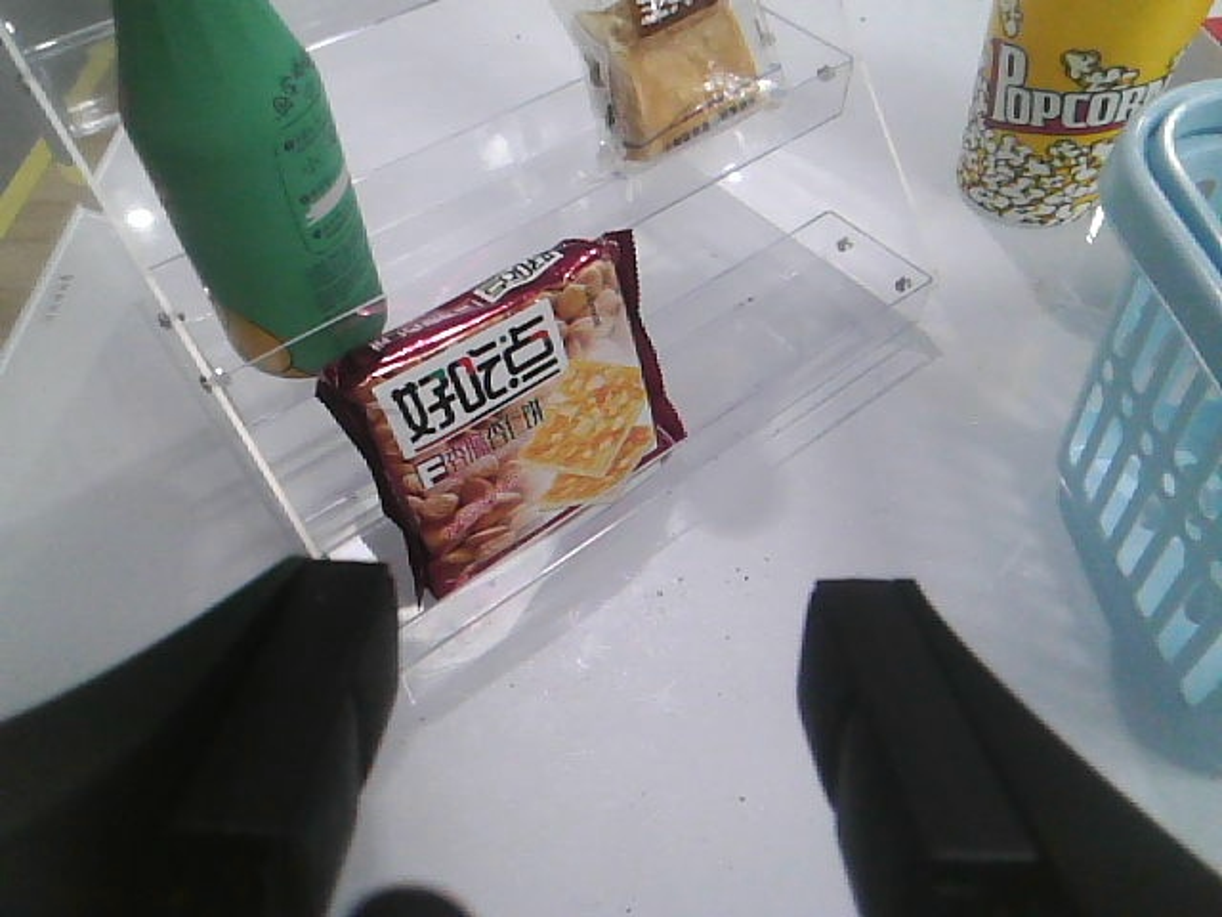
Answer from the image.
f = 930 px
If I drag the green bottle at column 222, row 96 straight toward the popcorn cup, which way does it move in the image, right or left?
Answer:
right
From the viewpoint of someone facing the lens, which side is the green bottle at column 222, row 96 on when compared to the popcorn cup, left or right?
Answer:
right
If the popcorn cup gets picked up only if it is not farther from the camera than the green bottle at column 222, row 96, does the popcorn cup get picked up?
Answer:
no
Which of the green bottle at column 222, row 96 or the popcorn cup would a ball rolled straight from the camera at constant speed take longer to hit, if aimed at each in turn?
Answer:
the popcorn cup
